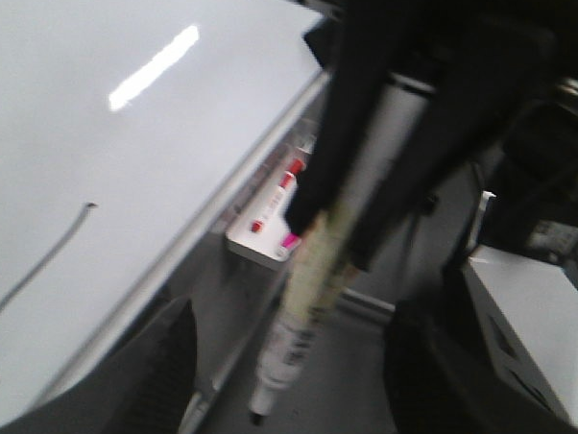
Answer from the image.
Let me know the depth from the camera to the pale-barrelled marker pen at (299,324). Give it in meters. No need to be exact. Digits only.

0.14

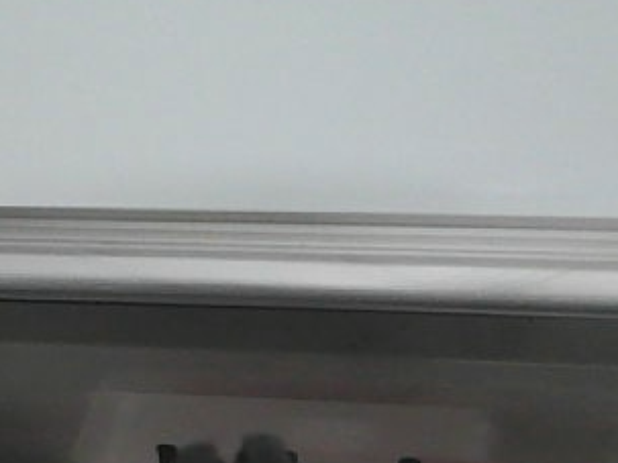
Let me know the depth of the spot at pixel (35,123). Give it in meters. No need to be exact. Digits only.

0.25

